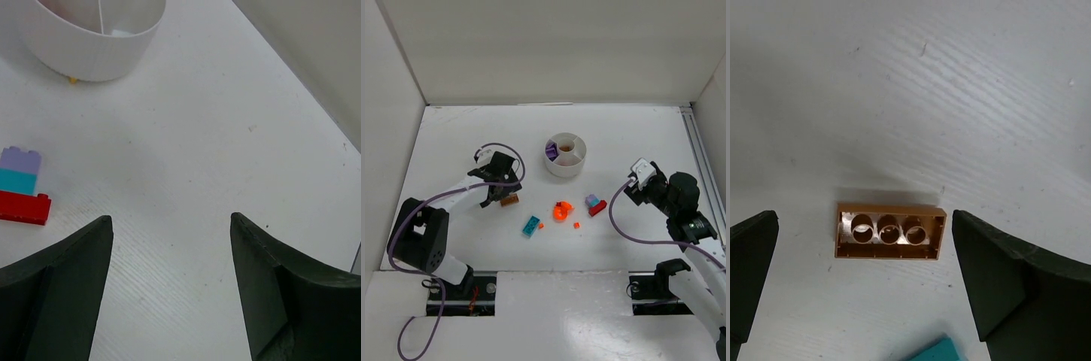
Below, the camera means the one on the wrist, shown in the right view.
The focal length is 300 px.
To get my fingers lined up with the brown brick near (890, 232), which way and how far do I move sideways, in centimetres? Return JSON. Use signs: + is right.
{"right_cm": 1.6}
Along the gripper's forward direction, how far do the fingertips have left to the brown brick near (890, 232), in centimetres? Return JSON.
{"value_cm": 1.0}
